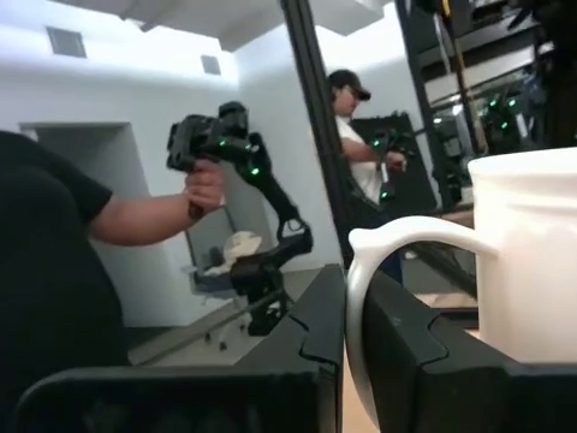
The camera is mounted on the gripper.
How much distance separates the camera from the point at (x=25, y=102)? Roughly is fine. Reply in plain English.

Approximately 3.6 m.

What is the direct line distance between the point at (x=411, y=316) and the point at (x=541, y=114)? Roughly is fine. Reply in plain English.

About 0.6 m.

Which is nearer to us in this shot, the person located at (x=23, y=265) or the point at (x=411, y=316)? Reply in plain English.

That would be the point at (x=411, y=316).

